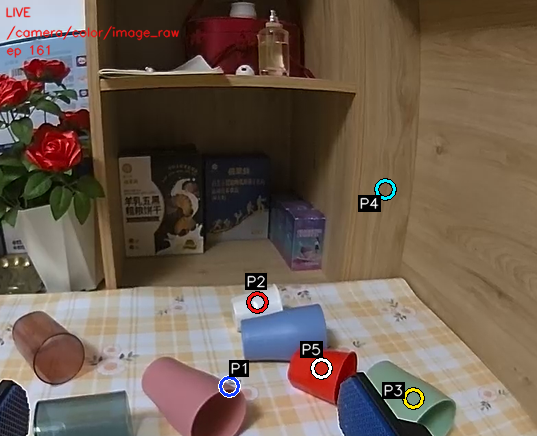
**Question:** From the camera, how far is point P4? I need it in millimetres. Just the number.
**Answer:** 750

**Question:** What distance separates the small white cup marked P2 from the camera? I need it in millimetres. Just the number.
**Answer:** 585

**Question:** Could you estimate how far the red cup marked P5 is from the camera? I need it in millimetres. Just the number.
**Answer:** 452

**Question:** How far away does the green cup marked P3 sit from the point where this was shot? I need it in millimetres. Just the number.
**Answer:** 386

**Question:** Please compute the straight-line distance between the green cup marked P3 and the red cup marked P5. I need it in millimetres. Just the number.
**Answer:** 114

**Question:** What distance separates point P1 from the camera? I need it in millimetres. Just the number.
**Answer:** 380

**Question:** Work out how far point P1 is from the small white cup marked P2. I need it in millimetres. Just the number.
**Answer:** 210

